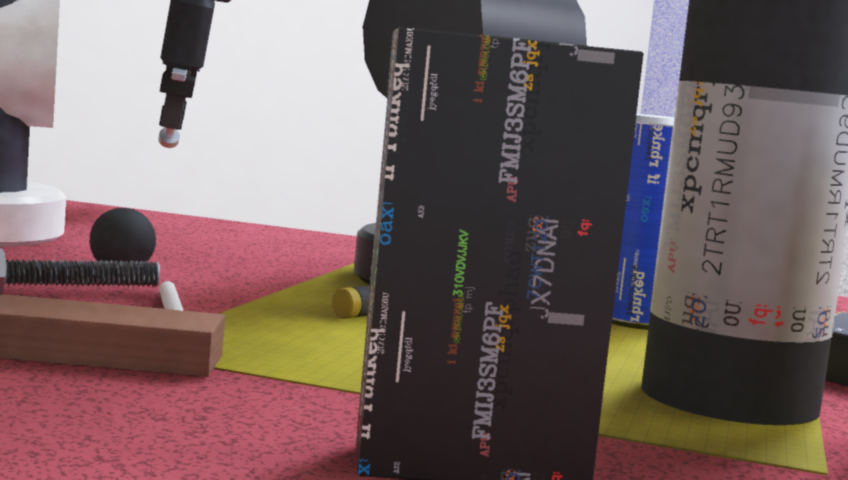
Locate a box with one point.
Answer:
[495,256]

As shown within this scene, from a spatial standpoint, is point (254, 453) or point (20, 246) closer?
point (254, 453)

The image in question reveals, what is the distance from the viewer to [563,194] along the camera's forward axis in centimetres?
42.6

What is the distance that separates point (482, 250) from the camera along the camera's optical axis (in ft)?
1.398

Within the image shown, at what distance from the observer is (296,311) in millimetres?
708

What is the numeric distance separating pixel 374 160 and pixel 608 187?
155.05 inches

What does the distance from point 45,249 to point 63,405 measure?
1.246 feet

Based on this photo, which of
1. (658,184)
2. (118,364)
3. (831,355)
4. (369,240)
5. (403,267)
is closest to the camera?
(403,267)

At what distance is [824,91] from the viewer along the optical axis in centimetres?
53.5

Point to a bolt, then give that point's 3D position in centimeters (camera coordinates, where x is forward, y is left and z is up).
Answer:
(77, 272), at (69.5, 20.2, -1.9)

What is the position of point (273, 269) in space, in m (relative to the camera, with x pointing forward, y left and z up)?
(0.849, 0.107, -0.021)

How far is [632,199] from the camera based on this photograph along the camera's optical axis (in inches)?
29.30

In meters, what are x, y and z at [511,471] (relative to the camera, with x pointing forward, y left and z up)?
(0.439, -0.032, -0.085)

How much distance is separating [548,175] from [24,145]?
21.98 inches

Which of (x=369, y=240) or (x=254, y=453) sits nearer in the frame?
(x=254, y=453)

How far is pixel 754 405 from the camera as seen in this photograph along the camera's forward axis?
0.554 metres

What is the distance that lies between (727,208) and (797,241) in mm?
35

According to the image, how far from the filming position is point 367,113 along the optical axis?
4.301 metres

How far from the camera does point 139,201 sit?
3.920m
